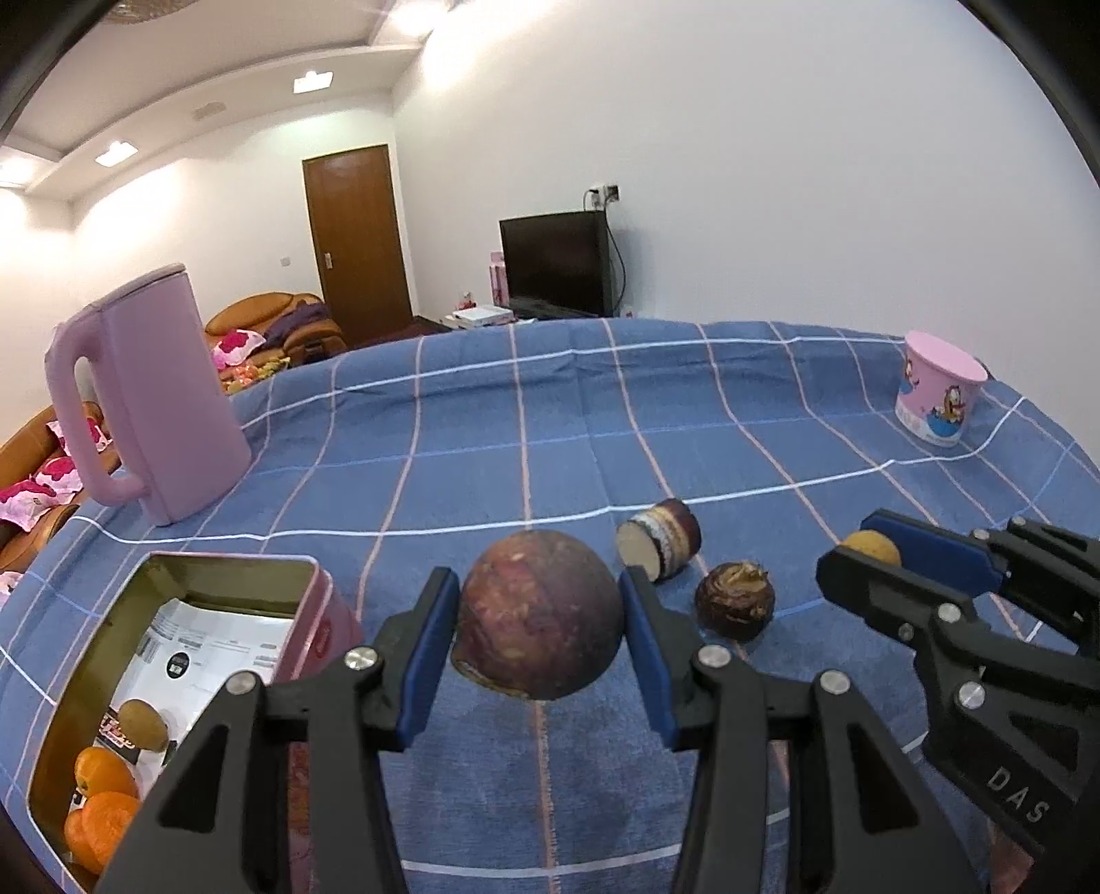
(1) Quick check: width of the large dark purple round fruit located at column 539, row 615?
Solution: 4.3cm
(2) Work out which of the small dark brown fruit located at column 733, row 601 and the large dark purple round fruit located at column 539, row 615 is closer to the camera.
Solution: The large dark purple round fruit
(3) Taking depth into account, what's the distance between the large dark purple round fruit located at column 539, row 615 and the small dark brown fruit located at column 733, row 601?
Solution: 10.5cm
